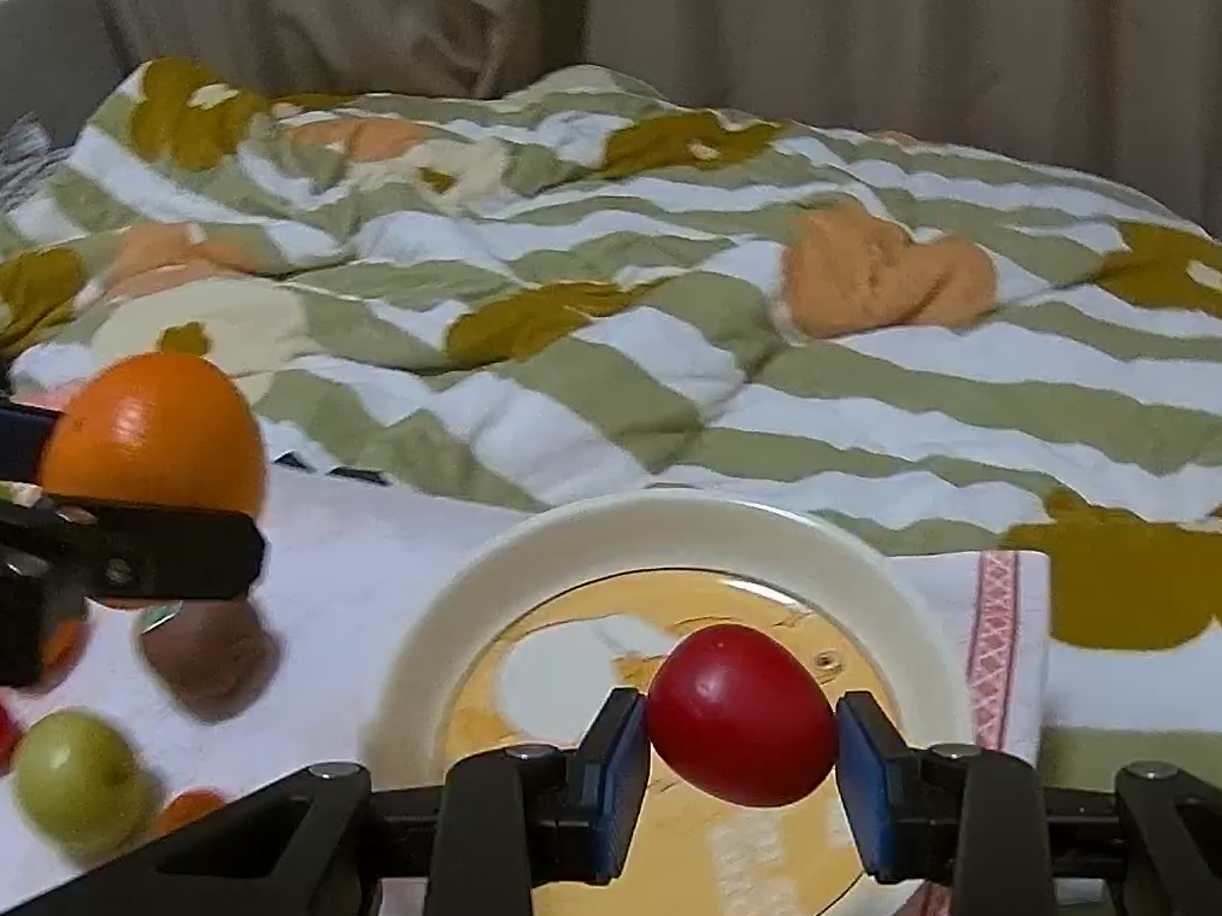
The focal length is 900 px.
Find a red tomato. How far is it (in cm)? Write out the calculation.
Pixel: (742, 716)
Opposite edges: (672, 652), (813, 792)
Size in pixels = √((813 - 672)² + (792 - 652)²) = 199 px
Actual size ≈ 3.1 cm
Depth = focal length · actual size / size in pixels = 900 · 3.1 / 199 = 14.0 cm
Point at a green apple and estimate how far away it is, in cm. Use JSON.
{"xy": [76, 764], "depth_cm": 24.0}
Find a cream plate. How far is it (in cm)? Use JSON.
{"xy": [483, 589], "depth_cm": 32.9}
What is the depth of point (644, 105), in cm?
120.7
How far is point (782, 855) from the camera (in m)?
0.271
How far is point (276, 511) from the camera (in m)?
0.395
